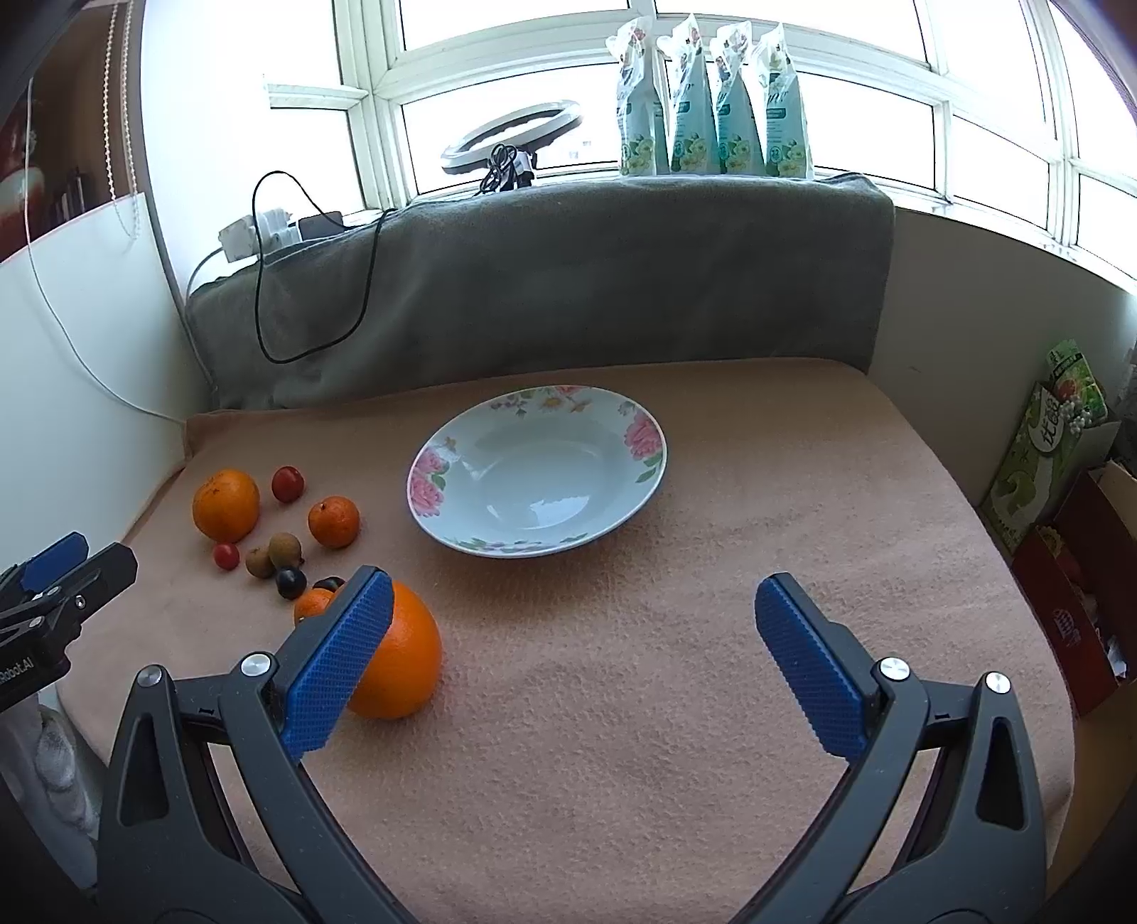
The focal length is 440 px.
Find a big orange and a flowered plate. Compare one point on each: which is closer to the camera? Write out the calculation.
Big orange: pixel (396, 684), depth ≈ 16.0 cm
Flowered plate: pixel (531, 473), depth ≈ 32.1 cm
Compare the depths: 16.0 < 32.1
Closer to the camera: big orange
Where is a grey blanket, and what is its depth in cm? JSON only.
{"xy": [653, 267], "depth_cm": 34.9}
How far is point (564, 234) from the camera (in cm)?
33.4
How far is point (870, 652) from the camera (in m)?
0.166
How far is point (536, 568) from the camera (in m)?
0.255
